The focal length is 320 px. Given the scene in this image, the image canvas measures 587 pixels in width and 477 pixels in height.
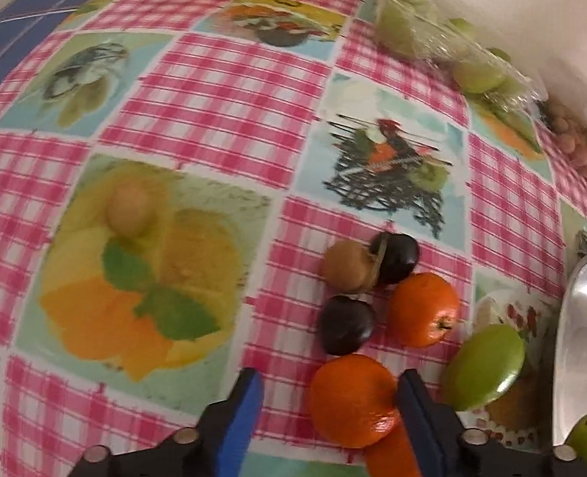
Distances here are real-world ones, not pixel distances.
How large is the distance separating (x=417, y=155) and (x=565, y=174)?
23.3 cm

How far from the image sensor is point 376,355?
0.149 m

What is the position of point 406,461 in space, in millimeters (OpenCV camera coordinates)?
(45, 90, 101)

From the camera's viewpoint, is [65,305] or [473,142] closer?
[65,305]

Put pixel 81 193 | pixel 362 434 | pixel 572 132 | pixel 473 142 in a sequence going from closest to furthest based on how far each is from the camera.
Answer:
pixel 362 434 < pixel 81 193 < pixel 473 142 < pixel 572 132

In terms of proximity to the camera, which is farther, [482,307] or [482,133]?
[482,133]

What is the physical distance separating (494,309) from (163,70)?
281mm

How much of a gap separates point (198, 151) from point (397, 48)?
0.675 ft

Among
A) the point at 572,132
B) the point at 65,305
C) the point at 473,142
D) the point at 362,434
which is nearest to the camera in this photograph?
the point at 362,434

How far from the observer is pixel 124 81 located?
0.186 meters

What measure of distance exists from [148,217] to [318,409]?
0.114 meters

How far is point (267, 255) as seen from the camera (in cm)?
15.8

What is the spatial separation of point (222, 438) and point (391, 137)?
20.6 cm

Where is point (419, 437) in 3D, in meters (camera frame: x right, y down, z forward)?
(0.037, 0.059, 0.076)

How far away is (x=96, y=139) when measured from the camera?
0.164m

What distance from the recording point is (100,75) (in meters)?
0.185

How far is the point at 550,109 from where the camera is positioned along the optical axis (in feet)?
1.035

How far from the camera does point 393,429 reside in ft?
0.361

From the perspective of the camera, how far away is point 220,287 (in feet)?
0.483

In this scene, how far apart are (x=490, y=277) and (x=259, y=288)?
151 mm

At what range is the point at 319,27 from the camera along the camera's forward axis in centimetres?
25.3

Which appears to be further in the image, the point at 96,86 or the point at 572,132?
the point at 572,132

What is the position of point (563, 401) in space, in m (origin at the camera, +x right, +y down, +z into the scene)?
(0.214, 0.121, 0.160)
